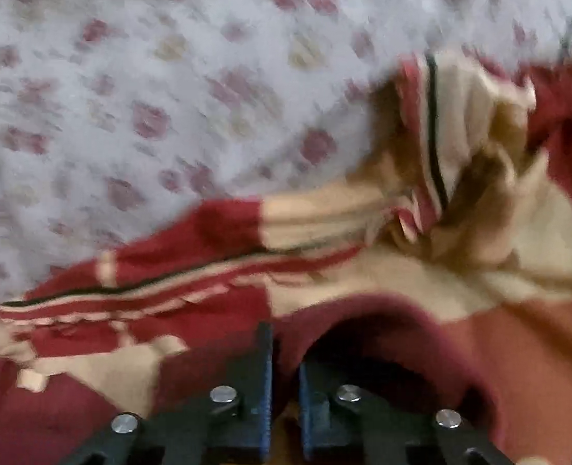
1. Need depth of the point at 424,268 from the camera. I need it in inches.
About 7.8 inches.
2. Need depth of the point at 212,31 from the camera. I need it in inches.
About 7.7 inches.
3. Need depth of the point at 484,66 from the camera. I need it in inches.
About 7.0 inches.
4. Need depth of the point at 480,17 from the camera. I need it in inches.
About 7.1 inches.
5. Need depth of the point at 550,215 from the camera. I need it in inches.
About 5.6 inches.
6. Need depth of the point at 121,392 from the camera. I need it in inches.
About 7.2 inches.
